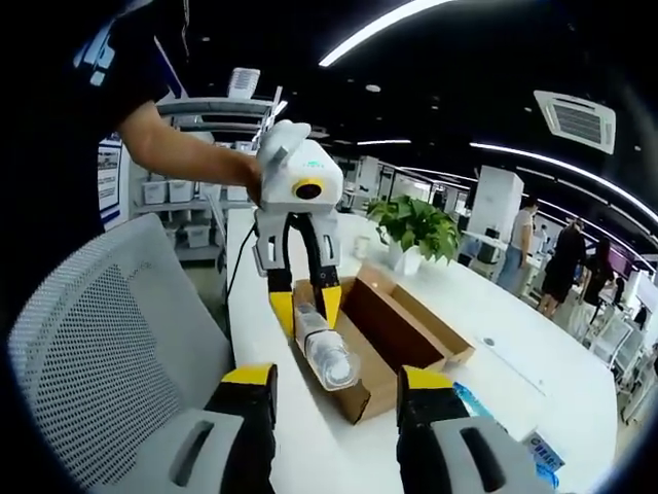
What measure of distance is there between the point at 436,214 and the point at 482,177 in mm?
5535

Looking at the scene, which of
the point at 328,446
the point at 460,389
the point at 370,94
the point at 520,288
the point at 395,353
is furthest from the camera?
the point at 370,94

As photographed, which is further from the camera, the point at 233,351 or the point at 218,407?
the point at 233,351

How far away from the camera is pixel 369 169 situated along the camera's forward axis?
19.986ft

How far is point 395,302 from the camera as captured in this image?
0.569m

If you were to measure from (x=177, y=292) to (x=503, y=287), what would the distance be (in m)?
3.083

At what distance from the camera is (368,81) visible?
7.939 feet

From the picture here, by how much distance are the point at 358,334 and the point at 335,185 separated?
354 mm

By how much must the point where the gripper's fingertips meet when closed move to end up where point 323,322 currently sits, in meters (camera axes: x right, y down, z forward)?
(-0.023, -0.006, 0.058)

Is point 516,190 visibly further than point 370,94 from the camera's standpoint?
Yes

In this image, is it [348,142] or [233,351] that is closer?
[233,351]

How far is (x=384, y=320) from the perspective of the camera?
1.401ft

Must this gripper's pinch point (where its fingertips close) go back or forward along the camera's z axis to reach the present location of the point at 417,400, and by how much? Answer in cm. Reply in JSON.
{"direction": "back", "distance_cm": 5.9}

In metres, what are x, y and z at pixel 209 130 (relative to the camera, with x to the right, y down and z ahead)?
(-2.099, -2.230, 2.607)

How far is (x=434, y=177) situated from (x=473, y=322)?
6.237 meters

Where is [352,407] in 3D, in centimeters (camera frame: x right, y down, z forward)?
(2.1, 19.5, 25.5)

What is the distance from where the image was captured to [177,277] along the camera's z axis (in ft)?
0.803

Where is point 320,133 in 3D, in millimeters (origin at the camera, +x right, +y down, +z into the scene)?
(-484, -3857, 5490)

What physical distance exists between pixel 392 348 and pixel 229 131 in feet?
12.621

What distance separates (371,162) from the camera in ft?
19.802

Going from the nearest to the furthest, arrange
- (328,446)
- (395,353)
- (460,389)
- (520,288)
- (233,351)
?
(328,446), (460,389), (233,351), (395,353), (520,288)

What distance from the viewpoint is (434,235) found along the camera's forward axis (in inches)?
28.48

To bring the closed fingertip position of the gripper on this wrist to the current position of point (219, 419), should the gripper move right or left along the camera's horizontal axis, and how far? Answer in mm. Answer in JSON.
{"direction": "left", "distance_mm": 52}

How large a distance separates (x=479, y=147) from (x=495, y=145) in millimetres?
435

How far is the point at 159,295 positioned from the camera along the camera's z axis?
0.622ft

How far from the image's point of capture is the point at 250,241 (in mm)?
882

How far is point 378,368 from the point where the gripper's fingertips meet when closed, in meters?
0.285
